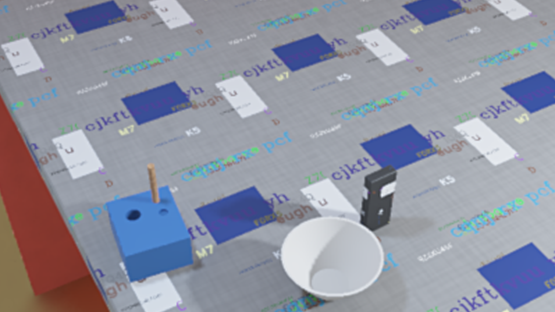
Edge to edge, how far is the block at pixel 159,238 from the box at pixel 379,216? 0.161 meters.
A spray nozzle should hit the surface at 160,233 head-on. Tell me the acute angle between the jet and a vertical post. 0 deg.
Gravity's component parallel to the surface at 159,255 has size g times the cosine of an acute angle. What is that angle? 0 deg.
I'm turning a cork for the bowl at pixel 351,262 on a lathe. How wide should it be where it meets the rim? 0.084 meters.
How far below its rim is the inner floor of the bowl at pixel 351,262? 0.040 meters.
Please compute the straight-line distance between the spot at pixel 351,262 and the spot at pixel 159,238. 0.173 meters.
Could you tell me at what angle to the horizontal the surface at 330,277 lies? 0 deg.
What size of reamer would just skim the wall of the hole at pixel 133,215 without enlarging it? 0.014 meters.
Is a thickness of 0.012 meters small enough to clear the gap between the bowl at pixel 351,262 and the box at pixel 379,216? Yep.
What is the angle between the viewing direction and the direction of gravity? 46 deg.
